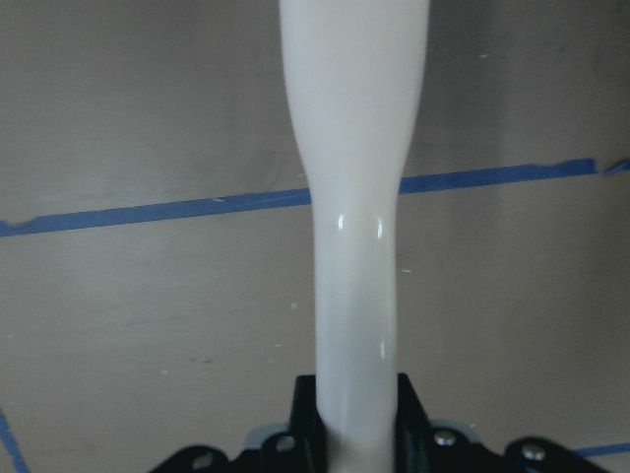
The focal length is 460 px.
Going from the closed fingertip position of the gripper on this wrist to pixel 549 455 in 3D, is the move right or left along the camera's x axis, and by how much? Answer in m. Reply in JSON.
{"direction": "right", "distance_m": 0.040}

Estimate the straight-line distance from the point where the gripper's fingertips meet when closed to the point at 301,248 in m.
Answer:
0.13

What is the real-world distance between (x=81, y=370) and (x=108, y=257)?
9.0 centimetres

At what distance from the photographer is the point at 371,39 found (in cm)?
11.9

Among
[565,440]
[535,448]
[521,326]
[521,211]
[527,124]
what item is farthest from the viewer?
[565,440]

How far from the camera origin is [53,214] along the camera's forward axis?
0.26 metres

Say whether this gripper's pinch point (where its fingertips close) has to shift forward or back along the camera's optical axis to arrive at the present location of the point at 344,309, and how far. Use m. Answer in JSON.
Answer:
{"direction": "back", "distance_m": 0.029}

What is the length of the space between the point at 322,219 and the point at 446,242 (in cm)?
16.8

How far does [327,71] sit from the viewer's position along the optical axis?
0.400 feet

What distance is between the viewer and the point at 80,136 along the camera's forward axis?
0.24 meters

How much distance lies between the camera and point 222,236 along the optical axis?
272 mm

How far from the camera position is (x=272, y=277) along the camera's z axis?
0.28m

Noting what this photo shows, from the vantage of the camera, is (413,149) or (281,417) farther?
(281,417)

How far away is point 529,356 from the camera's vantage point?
32.2 centimetres

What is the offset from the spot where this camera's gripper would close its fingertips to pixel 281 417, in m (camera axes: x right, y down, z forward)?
(-0.038, 0.073, 0.172)

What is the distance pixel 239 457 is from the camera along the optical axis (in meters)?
0.11

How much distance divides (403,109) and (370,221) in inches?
1.27

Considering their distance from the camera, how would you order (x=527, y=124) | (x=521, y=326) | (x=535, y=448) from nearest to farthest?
1. (x=535, y=448)
2. (x=527, y=124)
3. (x=521, y=326)

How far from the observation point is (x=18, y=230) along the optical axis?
263 mm

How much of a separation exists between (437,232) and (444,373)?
0.365 ft

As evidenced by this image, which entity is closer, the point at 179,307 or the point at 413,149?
the point at 413,149

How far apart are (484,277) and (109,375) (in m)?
0.26

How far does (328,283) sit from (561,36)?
7.88 inches

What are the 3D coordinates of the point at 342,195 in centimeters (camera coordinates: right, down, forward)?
(0.7, -1.2, 12.9)

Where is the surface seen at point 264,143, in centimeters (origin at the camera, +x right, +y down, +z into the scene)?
(-2.8, -5.2, 25.1)

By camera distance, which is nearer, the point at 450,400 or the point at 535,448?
the point at 535,448

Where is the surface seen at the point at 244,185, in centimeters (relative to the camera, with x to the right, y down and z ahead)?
(-4.1, -3.0, 26.0)
